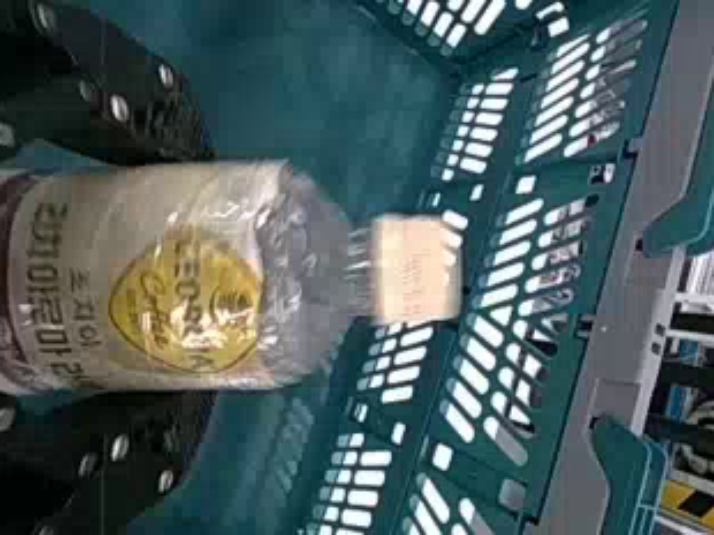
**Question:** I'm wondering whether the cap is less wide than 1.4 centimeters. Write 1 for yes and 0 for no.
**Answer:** 0

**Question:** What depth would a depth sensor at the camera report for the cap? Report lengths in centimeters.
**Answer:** 15.2 centimeters

